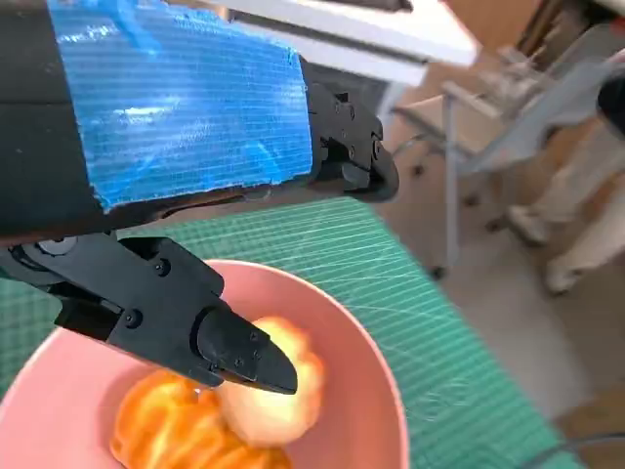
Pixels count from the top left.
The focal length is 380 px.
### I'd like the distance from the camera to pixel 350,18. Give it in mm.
Approx. 1015 mm

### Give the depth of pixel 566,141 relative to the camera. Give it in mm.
Approx. 2297 mm

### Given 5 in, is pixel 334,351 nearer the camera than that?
Nope

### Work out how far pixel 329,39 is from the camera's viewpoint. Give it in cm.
Approx. 107.7 cm

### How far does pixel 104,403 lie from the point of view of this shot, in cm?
Approx. 21.7 cm

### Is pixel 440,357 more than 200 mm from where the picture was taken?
Yep

